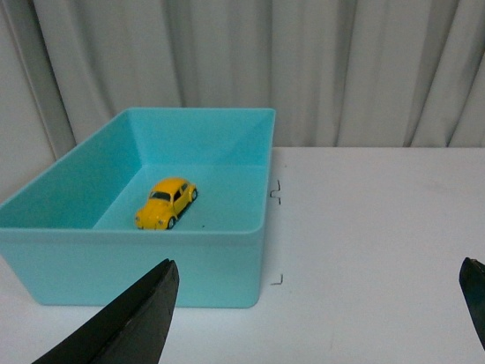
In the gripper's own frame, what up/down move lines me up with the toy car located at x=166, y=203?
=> 16.4 centimetres down
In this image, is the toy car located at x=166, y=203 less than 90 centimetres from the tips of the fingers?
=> yep
